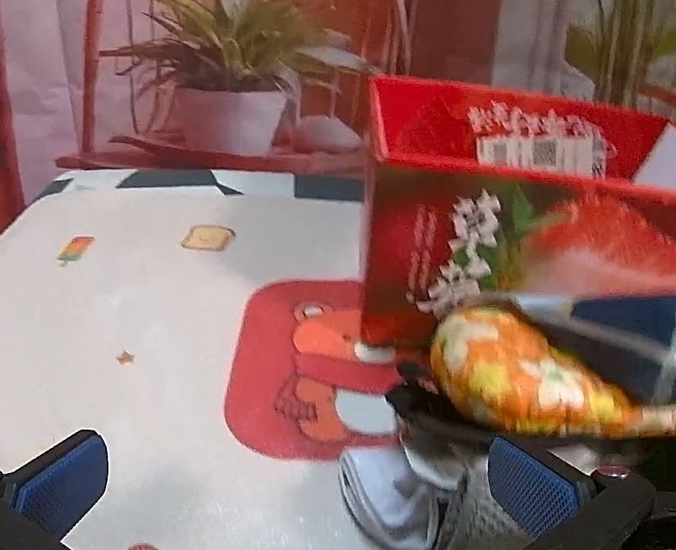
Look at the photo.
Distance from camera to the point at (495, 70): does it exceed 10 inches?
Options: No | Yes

Yes

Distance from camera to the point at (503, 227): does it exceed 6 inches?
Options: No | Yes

Yes

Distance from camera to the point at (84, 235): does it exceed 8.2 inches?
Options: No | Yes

Yes

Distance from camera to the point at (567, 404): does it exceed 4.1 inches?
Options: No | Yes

Yes

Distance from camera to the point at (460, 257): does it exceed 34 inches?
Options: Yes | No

No

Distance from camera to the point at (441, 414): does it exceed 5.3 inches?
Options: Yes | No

Yes

